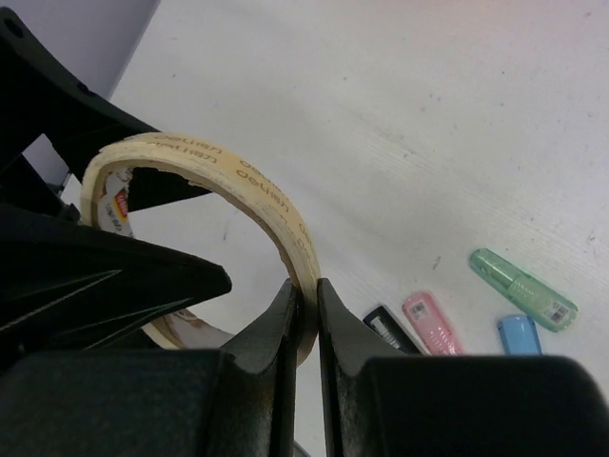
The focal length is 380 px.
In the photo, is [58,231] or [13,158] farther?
[13,158]

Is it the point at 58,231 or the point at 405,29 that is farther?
the point at 405,29

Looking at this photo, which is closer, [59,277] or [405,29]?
[59,277]

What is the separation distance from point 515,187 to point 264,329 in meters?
0.289

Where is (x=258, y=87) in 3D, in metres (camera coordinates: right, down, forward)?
(-0.059, -0.161, 0.407)

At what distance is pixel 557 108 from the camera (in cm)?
30.1

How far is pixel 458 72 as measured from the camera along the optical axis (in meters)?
0.331

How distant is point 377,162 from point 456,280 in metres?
0.129

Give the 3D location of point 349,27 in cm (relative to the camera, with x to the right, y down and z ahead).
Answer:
(3.8, -20.7, 37.2)

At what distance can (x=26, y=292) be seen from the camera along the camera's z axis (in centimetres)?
10.7

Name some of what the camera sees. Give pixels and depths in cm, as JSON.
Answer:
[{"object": "beige tape roll", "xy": [255, 182], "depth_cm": 12.5}]

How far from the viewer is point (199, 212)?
0.428m

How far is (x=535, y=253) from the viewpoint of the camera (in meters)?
0.301

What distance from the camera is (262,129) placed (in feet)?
1.322

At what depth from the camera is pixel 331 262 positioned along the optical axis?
0.365 m

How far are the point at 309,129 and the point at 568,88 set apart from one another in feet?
0.741

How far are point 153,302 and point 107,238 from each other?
2.6 cm

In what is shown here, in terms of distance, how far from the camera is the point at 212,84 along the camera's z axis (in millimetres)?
431
